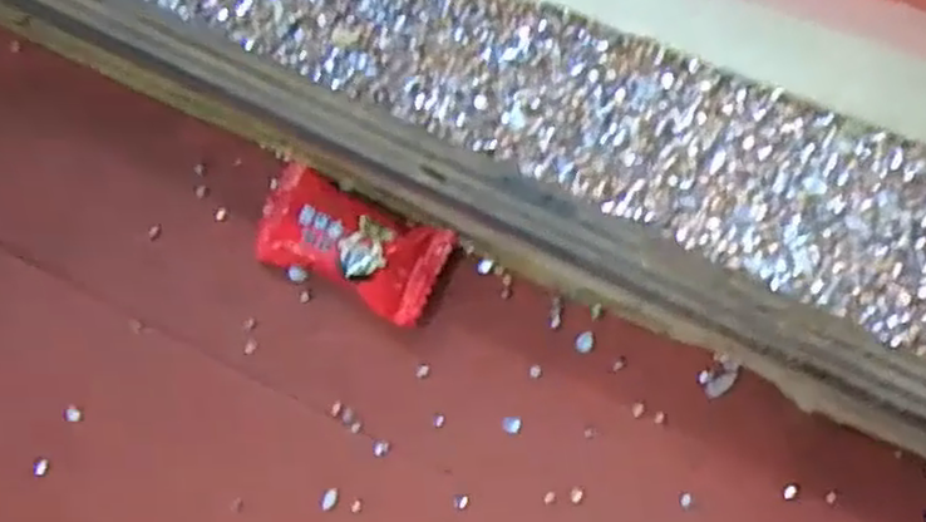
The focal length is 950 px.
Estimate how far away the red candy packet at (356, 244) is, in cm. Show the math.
Edges: (265, 202), (436, 282)
Actual span ≈ 4.8 cm
Span in pixels = sqrt((436 - 265)^2 + (282 - 202)^2) = 189 px
Distance from the camera = focal length * actual span / span in pixels = 950 * 4.8 / 189 = 24.1 cm
